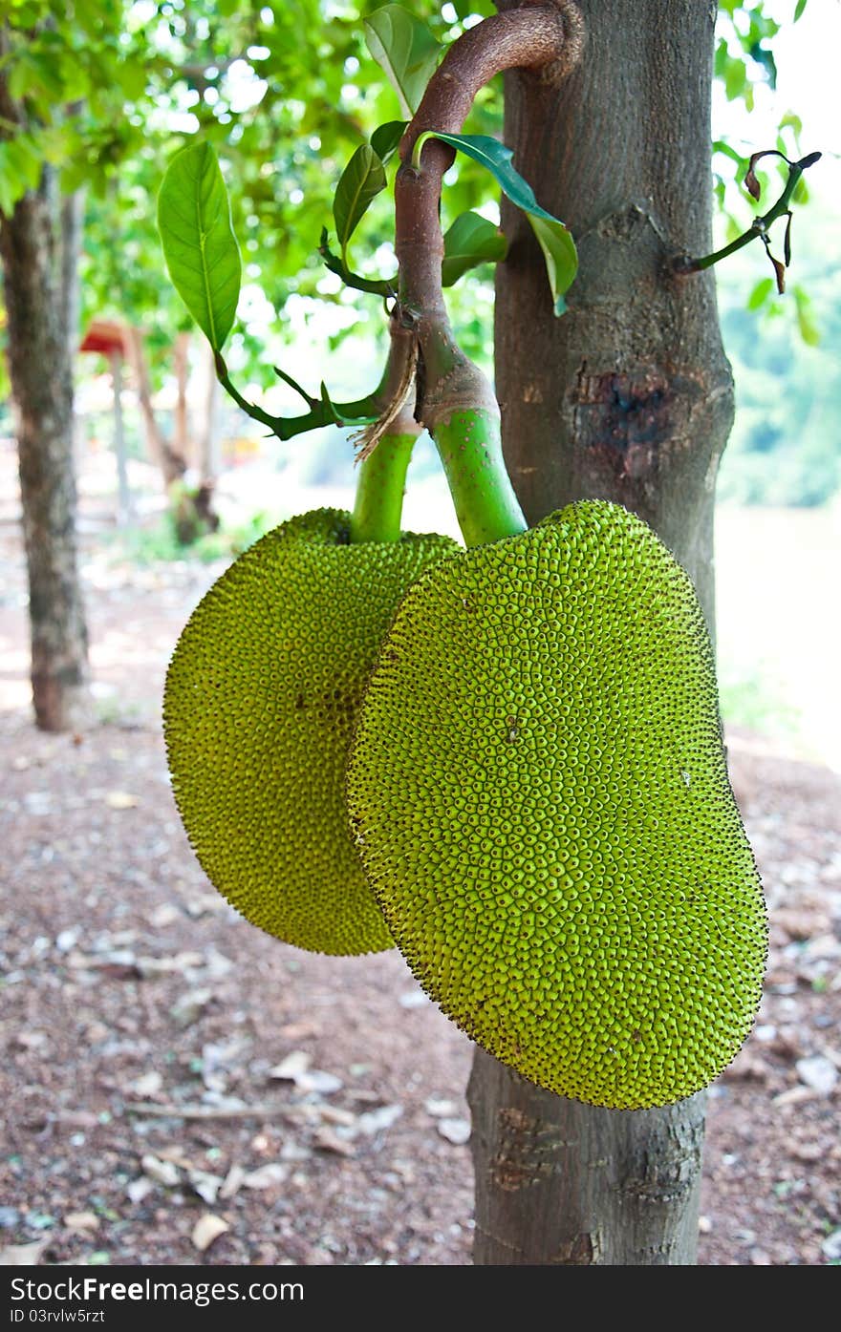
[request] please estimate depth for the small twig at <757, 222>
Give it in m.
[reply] About 0.997 m.
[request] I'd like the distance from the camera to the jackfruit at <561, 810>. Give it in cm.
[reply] 95.0 cm from the camera.
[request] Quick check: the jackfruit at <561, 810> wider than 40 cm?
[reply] No
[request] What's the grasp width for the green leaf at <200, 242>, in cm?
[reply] 4.4 cm
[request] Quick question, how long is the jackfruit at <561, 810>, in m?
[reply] Best guess, 0.326 m.
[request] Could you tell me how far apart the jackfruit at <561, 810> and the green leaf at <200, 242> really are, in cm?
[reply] About 40.4 cm.
